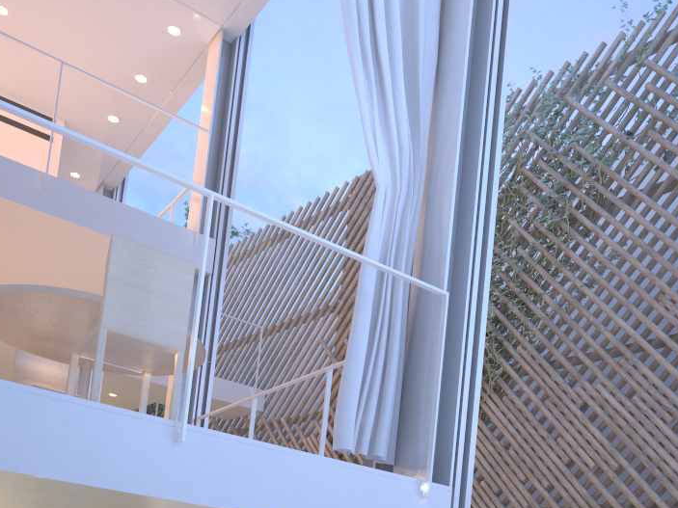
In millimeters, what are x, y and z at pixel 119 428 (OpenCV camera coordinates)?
(-439, 331, 1594)

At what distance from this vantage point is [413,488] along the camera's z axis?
1.94 meters

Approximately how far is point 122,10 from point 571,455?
116 inches

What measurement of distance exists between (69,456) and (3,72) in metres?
3.88

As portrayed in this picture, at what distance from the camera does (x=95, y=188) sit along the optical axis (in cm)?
596

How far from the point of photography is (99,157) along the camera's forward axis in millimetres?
5601

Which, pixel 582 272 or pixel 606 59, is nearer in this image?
pixel 582 272

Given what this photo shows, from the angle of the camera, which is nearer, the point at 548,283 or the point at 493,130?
the point at 493,130

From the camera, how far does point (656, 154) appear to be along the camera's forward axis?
419 cm

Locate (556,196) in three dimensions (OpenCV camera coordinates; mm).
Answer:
(1131, -284, 4452)

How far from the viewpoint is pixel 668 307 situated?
12.1 ft

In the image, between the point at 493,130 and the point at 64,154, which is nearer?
the point at 493,130

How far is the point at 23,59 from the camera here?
4.85 meters

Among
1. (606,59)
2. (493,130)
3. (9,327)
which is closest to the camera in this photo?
(9,327)

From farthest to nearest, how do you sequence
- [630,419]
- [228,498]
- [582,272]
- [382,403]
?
[582,272], [630,419], [382,403], [228,498]

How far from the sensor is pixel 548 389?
4.04 m

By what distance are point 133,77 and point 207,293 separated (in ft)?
4.79

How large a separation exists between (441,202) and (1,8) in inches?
119

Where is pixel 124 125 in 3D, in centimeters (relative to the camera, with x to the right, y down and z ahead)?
(-122, -66, 526)

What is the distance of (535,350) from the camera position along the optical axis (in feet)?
13.8

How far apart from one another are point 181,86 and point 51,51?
639 mm

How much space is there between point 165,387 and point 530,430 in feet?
9.46

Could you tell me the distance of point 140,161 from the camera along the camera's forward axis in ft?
5.86
